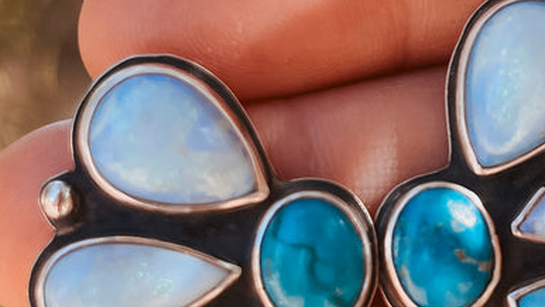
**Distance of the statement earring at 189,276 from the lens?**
around 5.7 inches

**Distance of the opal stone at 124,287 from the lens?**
around 5.6 inches

